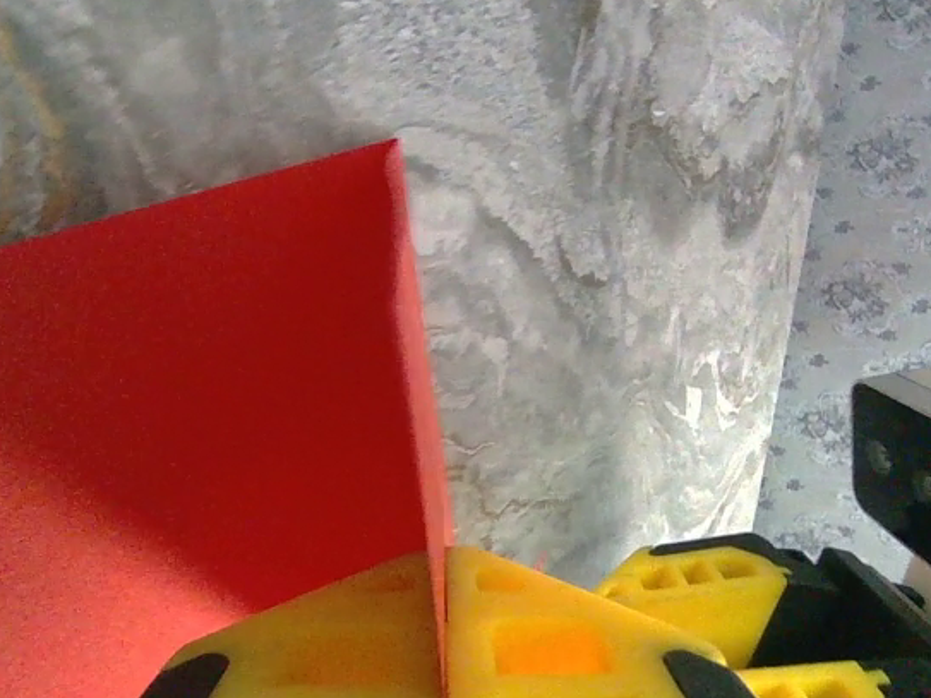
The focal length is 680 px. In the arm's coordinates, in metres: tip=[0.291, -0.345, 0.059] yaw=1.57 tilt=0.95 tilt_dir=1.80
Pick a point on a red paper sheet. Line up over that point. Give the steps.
Red paper sheet: at (155, 417)
Spot straight below the gripper: (253, 499)
Error right in the picture ≈ -0.016 m
Error up in the picture ≈ 0.020 m
Picture right, in the arm's axes = (cos(yaw), sin(yaw)) = (cos(1.57), sin(1.57)) = (0.001, 1.000)
Picture up, in the arm's axes = (-sin(yaw), cos(yaw)) = (-1.000, 0.001)
Move = error right × picture right + error up × picture up = -0.016 × (0.001, 1.000) + 0.020 × (-1.000, 0.001) = (-0.020, -0.016) m
New position = tip + move = (0.291, -0.345) + (-0.020, -0.016) = (0.271, -0.361) m
Length of the move = √((-0.020)² + (-0.016)²) = 0.026 m
Lined up before the move (within 0.02 m)? 0.026 ≥ 0.02, so no
